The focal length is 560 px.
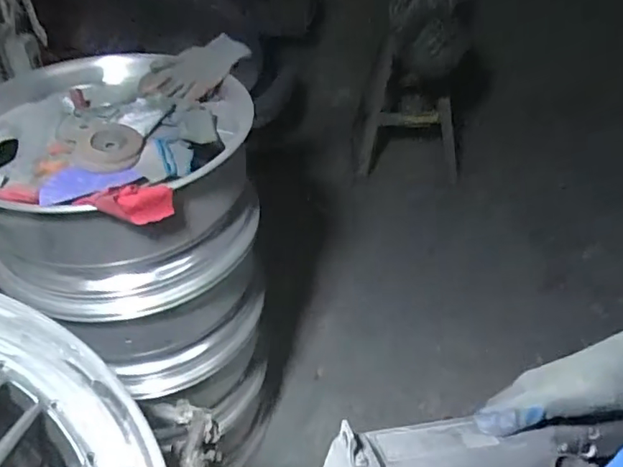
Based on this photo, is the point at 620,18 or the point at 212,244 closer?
the point at 212,244

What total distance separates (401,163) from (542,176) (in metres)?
0.518

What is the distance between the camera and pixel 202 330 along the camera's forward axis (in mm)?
1025

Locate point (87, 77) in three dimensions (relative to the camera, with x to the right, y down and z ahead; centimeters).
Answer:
(-42.2, -29.4, 103.4)

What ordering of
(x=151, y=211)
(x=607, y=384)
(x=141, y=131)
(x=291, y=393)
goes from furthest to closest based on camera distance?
(x=291, y=393), (x=141, y=131), (x=151, y=211), (x=607, y=384)

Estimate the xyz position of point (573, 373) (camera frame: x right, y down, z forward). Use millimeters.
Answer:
(224, 120, 490)

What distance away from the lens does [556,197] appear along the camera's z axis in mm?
2043

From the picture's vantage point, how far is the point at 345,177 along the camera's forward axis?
6.391ft

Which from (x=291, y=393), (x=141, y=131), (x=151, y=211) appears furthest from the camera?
(x=291, y=393)

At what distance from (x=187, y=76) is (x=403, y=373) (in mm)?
1222

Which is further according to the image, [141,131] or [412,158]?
[412,158]

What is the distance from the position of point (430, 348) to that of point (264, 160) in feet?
2.724

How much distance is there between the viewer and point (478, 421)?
1.667ft

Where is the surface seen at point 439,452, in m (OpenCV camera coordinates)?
(0.108, 0.185, 0.480)

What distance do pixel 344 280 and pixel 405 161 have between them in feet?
1.565

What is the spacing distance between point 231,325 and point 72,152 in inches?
17.53

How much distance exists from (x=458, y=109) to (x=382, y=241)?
515mm

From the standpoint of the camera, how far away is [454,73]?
5.293 feet

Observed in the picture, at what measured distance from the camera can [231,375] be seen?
1159 millimetres

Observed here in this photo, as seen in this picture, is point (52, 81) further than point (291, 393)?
No

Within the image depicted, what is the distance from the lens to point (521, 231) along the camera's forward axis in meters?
2.049

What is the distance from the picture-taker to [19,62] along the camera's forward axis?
1.125 m

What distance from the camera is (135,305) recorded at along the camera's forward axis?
88.4 cm
